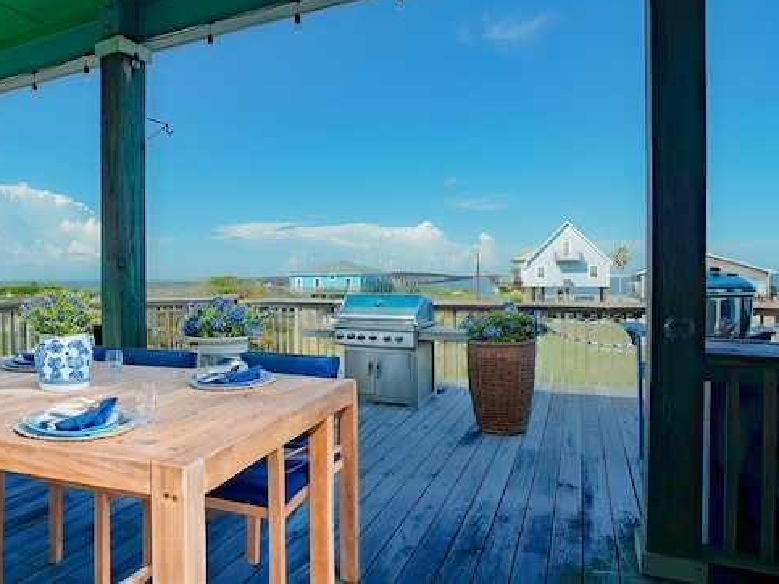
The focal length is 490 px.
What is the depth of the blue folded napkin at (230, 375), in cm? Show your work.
Opposite edges: (198, 376), (261, 373)
Real size ≈ 21.7 cm
Size in pixels = √((261 − 198)² + (376 − 373)²) = 63 px
Distance = focal length × real size / size in pixels = 490 × 21.7 / 63 = 168.8 cm
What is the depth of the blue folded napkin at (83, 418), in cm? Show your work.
Opposite edges: (55, 429), (117, 400)
Real size ≈ 15.8 cm
Size in pixels = √((117 − 55)² + (429 − 400)²) = 68 px
Distance = focal length × real size / size in pixels = 490 × 15.8 / 68 = 113.9 cm
